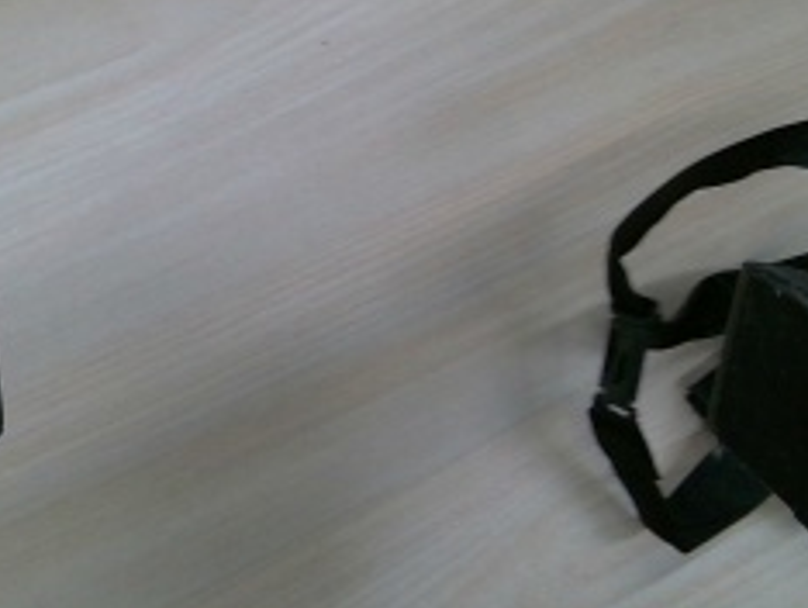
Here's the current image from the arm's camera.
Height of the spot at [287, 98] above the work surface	0.000 m.
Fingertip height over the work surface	0.063 m.
